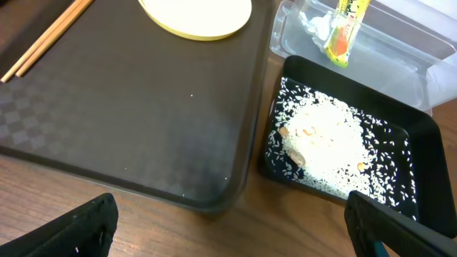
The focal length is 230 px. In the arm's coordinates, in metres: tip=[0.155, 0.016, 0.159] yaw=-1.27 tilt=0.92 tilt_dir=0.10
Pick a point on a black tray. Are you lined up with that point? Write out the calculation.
Black tray: pixel (421, 128)
Going straight down, the gripper lands at: (184, 230)
Error right in the picture ≈ 0.359 m
Error up in the picture ≈ 0.154 m
Picture right, in the arm's axes = (cos(yaw), sin(yaw)) = (cos(-1.27), sin(-1.27)) = (0.296, -0.955)
Picture up, in the arm's axes = (-sin(yaw), cos(yaw)) = (0.955, 0.296)
Move = error right × picture right + error up × picture up = 0.359 × (0.296, -0.955) + 0.154 × (0.955, 0.296) = (0.253, -0.297) m
Goal = tip + move = (0.155, 0.016) + (0.253, -0.297) = (0.408, -0.281) m
Distance to move = √(0.253² + (-0.297)²) = 0.390 m
Lined up (within 0.02 m)? 0.390 ≥ 0.02, so no
